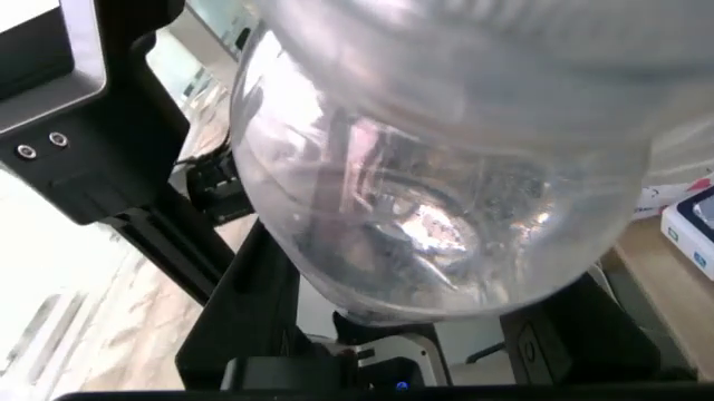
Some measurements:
- What distance is the spot at (125, 81) from the camera at?
Options: 31 centimetres | 52 centimetres | 19 centimetres
- 19 centimetres
- Is the spot at (161, 103) more than 10 centimetres from where the picture was taken?
Options: Yes | No
- Yes
- Find the distance between the spot at (108, 174) and the camera.
Options: 21 centimetres | 61 centimetres | 35 centimetres
- 21 centimetres
